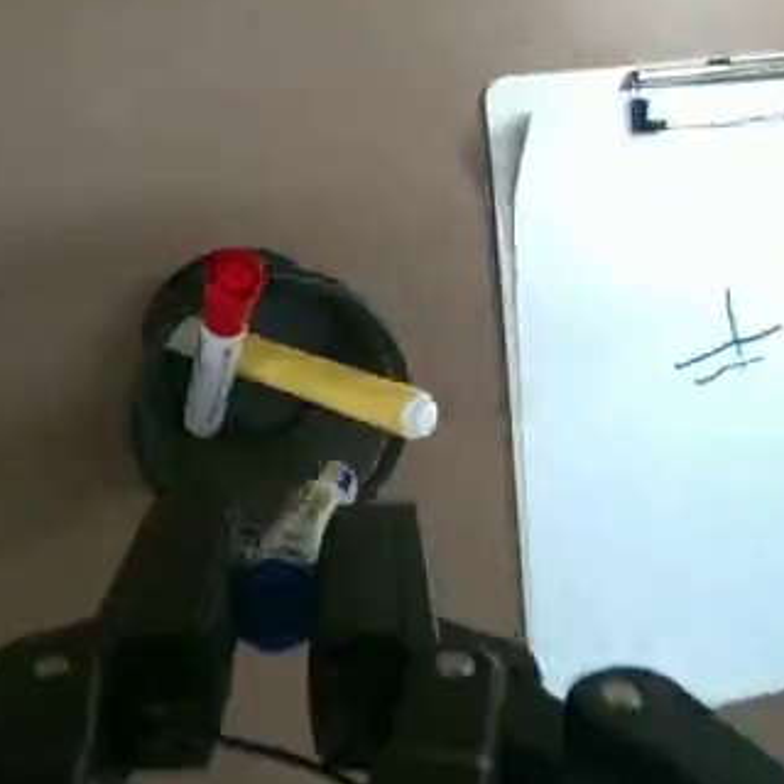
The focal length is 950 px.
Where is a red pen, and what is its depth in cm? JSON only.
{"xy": [221, 327], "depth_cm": 27.8}
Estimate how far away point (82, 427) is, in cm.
38.3
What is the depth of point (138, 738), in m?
0.11
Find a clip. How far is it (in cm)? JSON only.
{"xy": [723, 96], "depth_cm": 42.0}
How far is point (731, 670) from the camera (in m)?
0.46
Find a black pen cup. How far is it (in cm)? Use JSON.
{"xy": [285, 437], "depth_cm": 39.3}
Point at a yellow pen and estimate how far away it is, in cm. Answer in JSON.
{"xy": [327, 383], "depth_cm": 31.1}
